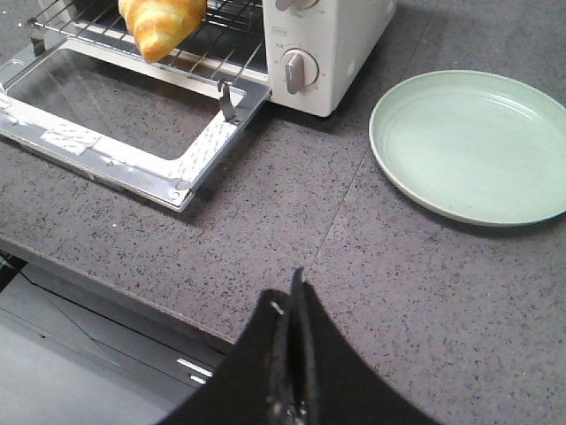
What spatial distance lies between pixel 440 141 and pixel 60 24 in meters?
0.45

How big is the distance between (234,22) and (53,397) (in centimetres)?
92.5

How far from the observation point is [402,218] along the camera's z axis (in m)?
0.38

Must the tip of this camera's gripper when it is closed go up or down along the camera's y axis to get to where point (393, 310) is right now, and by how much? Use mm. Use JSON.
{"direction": "down", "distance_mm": 51}

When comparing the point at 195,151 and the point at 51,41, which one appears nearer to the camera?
the point at 195,151

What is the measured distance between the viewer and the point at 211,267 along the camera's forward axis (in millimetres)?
361

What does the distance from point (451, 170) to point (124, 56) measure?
0.36m

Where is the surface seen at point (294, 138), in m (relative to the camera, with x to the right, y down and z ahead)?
(0.014, -0.066, 0.448)

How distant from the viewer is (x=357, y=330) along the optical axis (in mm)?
326

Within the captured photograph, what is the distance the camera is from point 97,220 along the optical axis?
1.288 ft

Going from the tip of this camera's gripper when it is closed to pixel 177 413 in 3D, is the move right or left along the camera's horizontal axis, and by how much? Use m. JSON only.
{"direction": "left", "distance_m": 0.018}

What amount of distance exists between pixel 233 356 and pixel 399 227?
319 mm

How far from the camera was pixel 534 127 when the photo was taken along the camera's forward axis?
431mm

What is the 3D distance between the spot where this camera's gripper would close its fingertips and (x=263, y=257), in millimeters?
250

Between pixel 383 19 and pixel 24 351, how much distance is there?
1.05 m

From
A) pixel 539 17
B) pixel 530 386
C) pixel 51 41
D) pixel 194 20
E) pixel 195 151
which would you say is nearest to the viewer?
pixel 530 386

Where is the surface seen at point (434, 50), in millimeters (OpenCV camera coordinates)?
(187, -183, 530)

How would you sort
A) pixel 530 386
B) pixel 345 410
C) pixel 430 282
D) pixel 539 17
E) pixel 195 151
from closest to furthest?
pixel 345 410 < pixel 530 386 < pixel 430 282 < pixel 195 151 < pixel 539 17

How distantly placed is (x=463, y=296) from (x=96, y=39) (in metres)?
0.46

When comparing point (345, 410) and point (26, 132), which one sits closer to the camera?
point (345, 410)

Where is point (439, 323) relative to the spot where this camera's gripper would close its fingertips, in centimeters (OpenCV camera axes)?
(11.5, 5.8, 21.0)

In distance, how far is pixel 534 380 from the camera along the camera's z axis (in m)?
0.30

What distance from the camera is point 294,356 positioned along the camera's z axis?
0.10 m

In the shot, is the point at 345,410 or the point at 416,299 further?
the point at 416,299

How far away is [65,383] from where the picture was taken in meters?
1.01

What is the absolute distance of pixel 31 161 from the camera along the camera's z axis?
0.44 meters

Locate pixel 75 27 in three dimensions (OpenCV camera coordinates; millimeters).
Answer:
(-235, -201, 505)
